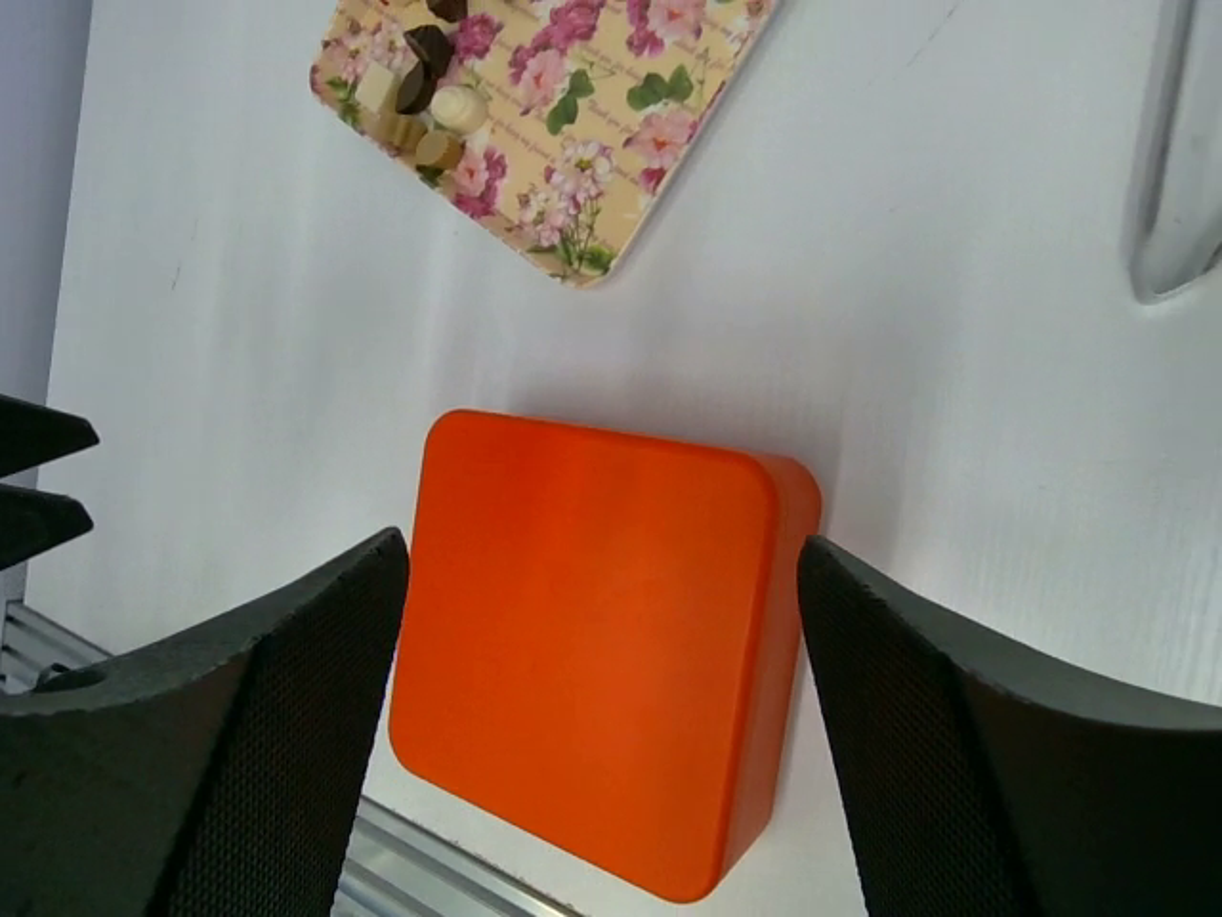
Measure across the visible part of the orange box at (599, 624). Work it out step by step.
True size ≈ 17.7 cm
Endpoints: (564, 848), (629, 437)
Size in pixels = √((629 − 564)² + (848 − 437)²) = 416 px
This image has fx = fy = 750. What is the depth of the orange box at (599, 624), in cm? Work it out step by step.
Distance from the camera = focal length × true size / size in pixels = 750 × 17.7 / 416 = 31.9 cm
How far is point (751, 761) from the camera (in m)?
0.298
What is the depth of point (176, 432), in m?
0.594
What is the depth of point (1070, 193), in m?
0.289
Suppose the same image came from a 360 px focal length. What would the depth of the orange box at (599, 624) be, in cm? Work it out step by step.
Distance from the camera = focal length × true size / size in pixels = 360 × 17.7 / 416 = 15.3 cm
